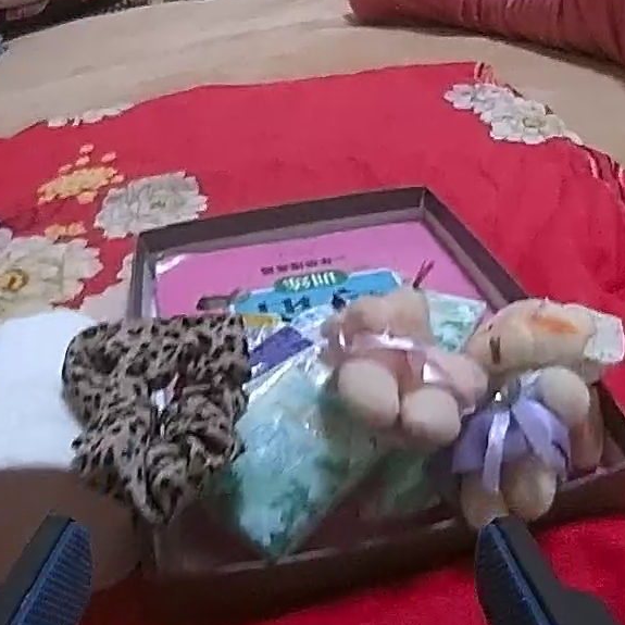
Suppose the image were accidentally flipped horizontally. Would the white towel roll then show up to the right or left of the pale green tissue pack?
Right

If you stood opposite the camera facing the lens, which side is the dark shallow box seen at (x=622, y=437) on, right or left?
Left

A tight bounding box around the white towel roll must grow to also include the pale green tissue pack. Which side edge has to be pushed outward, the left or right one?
Right

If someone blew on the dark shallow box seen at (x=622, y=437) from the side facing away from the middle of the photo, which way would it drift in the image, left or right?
Left

